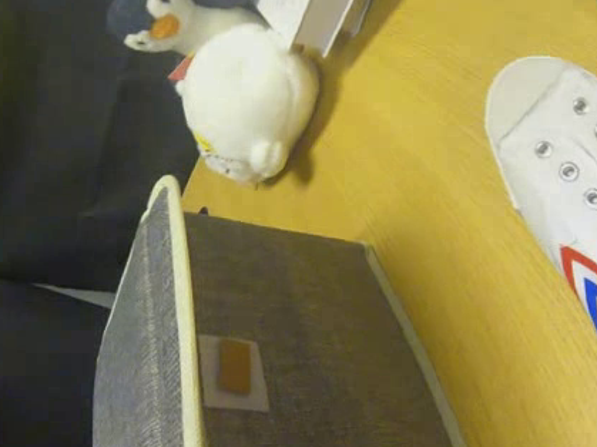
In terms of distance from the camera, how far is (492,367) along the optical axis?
258mm

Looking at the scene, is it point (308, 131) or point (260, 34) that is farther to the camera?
point (308, 131)

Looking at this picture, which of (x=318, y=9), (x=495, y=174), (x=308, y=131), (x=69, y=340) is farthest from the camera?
(x=69, y=340)

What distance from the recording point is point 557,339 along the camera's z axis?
0.740 feet

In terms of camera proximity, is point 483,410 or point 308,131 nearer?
point 483,410

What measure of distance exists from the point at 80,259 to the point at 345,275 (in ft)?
2.79

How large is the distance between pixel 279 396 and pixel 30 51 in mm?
756

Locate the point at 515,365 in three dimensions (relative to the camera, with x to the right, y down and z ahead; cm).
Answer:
(13.2, 8.3, 24.5)

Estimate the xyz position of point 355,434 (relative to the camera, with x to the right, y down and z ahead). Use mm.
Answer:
(34, 119, 215)

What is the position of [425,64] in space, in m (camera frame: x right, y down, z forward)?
(0.108, -0.150, 0.350)

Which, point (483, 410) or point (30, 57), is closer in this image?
point (483, 410)

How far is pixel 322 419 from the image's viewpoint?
0.697ft

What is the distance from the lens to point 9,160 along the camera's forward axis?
77.6 centimetres

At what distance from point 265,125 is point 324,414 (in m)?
0.31

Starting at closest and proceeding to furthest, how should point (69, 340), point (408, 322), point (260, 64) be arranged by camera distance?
point (408, 322)
point (260, 64)
point (69, 340)

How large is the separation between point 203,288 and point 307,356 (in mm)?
71

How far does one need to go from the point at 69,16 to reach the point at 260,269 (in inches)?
25.51

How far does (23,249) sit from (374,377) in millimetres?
938

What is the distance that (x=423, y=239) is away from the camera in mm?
334

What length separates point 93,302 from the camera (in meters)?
1.04

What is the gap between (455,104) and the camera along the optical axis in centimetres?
32.2

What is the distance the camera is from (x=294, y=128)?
0.45 m

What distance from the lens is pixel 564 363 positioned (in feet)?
0.71
